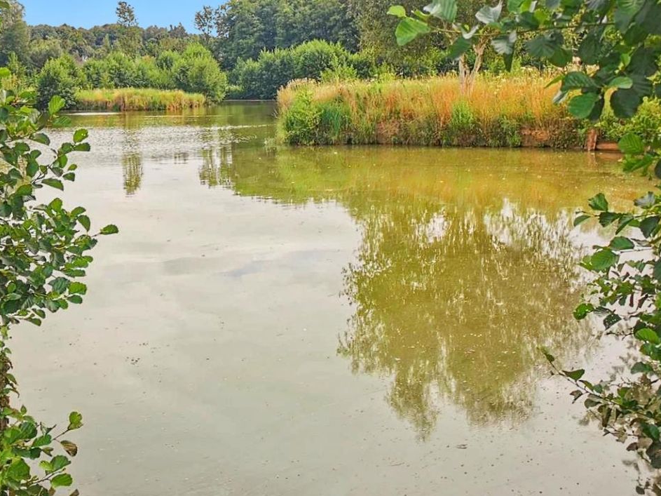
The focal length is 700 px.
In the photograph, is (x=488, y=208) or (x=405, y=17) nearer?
(x=405, y=17)

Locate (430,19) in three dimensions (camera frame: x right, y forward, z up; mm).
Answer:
(152, 1090, 353)

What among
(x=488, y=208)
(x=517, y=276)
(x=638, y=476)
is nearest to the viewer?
(x=638, y=476)

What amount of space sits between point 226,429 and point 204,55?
42.5 meters

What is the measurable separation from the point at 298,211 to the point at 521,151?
528 centimetres

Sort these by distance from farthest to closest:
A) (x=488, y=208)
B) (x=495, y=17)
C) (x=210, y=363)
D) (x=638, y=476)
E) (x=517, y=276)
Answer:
(x=488, y=208) > (x=517, y=276) > (x=210, y=363) > (x=638, y=476) > (x=495, y=17)

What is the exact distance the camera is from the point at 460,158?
10.3 m

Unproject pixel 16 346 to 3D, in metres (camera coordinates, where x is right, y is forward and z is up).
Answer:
(-1.69, 3.61, -0.53)

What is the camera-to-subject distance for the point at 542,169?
9.15 m

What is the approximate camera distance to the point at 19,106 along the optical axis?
1.66 meters

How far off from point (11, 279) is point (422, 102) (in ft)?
36.2

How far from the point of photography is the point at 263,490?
2.41 meters

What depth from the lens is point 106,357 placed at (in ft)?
11.5

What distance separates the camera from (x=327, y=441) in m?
2.71

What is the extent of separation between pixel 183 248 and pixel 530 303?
9.15 feet

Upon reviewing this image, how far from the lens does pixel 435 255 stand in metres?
5.27

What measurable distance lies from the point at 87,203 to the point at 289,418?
533 cm

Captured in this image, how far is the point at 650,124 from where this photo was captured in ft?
8.32

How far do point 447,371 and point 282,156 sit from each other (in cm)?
851

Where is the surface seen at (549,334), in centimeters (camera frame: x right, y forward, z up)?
(112, 370, -45)

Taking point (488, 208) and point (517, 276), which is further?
point (488, 208)

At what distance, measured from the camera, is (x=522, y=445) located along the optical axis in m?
2.69
